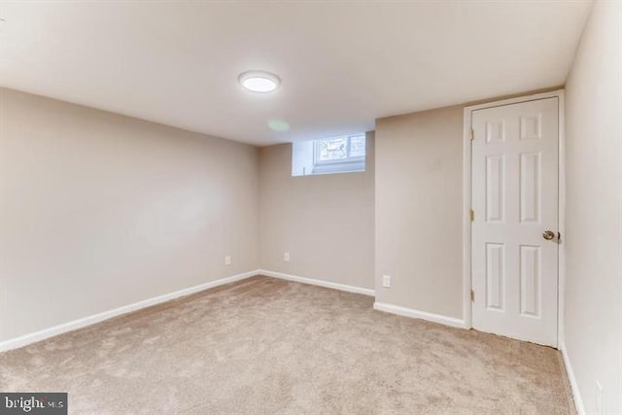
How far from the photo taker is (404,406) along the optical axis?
163 centimetres

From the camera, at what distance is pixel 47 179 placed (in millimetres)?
2516

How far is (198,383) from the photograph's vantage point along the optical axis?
1.84 m

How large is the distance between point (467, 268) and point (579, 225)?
3.45 ft

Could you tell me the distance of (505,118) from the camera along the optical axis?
249 cm

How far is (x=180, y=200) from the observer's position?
11.8ft

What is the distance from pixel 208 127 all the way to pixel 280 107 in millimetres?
1238

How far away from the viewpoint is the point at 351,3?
1351 mm

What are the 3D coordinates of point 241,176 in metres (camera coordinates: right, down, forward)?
(-1.08, -0.48, 4.45)

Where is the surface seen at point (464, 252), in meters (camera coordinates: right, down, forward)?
(1.43, 0.42, 2.67)

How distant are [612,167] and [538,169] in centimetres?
140

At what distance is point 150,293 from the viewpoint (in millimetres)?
3283

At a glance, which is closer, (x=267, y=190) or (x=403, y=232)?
(x=403, y=232)

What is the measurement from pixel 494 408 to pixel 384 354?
75 cm

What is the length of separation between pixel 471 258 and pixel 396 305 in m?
0.91

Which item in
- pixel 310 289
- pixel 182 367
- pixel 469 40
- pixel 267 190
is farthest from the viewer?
pixel 267 190

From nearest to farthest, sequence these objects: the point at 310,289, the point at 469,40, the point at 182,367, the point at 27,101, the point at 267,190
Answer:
the point at 469,40, the point at 182,367, the point at 27,101, the point at 310,289, the point at 267,190

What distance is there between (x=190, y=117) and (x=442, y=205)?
9.13ft

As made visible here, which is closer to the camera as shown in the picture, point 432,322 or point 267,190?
point 432,322

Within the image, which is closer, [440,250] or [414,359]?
[414,359]

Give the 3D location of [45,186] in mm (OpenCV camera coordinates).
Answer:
(-2323, -187, 2504)

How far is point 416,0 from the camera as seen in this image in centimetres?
133

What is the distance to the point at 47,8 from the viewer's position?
139cm
